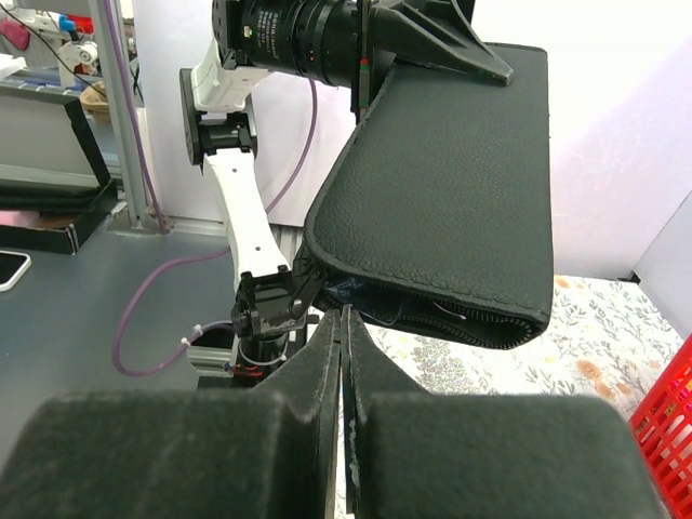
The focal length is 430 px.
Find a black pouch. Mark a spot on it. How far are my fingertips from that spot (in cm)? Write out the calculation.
Where the fingertips would meet: at (342, 319), depth ≈ 14.9 cm
Black pouch: at (428, 237), depth ≈ 14.9 cm
Forward = object depth − fingertip depth = 14.9 − 14.9 = 0.0 cm
Right of the fingertips ≈ 3.0 cm
Down from the fingertips ≈ -2.9 cm
Distance = √(forward² + right² + down²) = √(0.0² + 3.0² + (-2.9)²) = 4.2 cm
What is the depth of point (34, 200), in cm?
70.0
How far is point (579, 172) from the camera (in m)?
0.78
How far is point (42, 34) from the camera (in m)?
1.00
